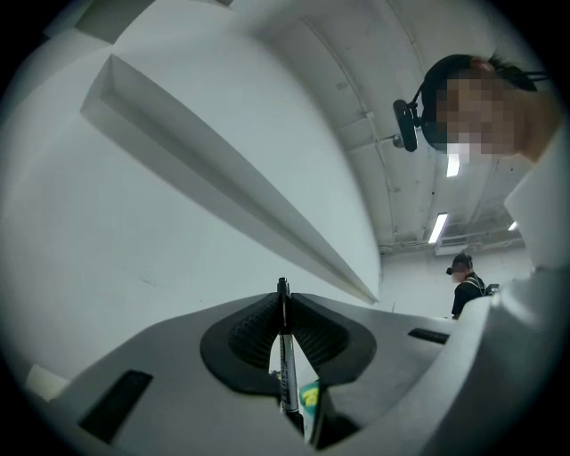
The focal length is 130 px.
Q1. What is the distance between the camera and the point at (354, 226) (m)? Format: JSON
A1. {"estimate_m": 1.310}

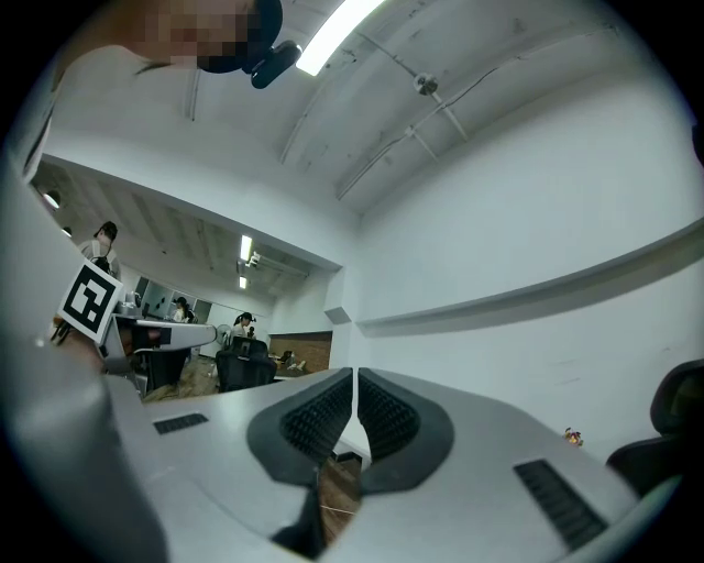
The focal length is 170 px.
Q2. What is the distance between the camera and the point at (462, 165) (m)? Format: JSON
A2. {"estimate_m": 1.202}

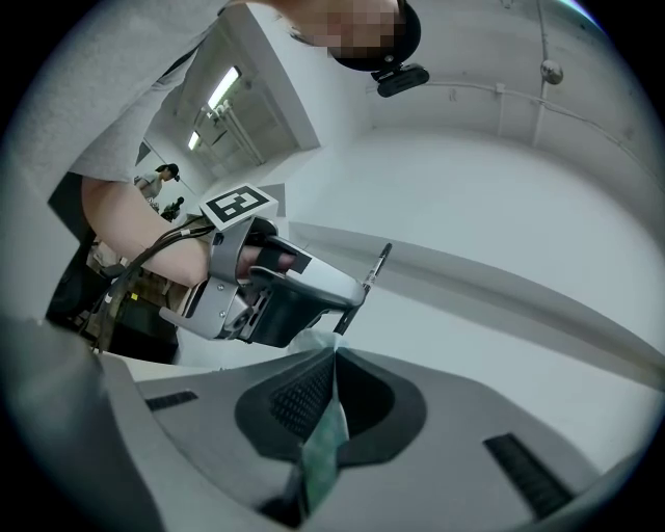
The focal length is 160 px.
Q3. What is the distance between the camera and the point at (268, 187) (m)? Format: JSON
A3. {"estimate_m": 0.972}

